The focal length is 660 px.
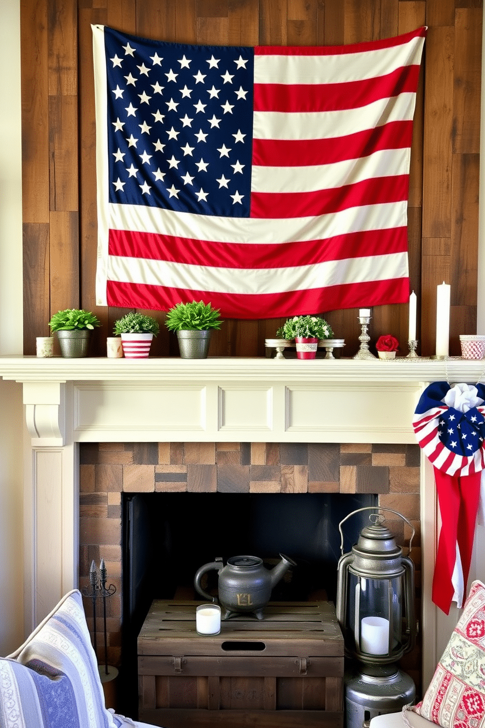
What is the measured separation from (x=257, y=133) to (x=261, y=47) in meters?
0.31

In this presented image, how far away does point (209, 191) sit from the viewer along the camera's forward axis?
2.62 m

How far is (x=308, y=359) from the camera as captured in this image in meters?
2.43

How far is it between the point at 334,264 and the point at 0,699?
5.99ft

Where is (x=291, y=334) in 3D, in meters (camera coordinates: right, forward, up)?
(0.18, 2.48, 0.11)

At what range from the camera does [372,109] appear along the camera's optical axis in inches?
101

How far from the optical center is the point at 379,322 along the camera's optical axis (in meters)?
2.65

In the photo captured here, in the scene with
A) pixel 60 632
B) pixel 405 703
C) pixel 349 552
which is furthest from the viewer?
pixel 349 552

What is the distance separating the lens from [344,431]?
8.40ft

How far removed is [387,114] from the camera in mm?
2580

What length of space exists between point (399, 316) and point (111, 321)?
3.77 feet

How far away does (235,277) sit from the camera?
8.61 ft

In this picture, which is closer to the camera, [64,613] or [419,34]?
[64,613]

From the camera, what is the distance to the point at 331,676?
240 centimetres

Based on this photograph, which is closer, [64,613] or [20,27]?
[64,613]

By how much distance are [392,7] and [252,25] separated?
0.54 meters

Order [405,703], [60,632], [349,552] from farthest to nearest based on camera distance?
[349,552]
[405,703]
[60,632]

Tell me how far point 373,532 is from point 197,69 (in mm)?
1892

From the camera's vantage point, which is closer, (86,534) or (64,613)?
(64,613)

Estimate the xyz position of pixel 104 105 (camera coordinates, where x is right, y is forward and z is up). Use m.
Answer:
(-0.54, 2.60, 1.01)

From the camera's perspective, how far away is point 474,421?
238 cm

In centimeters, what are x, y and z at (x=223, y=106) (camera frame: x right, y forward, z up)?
(-7, 261, 101)

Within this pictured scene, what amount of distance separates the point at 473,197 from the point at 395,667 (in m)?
1.83
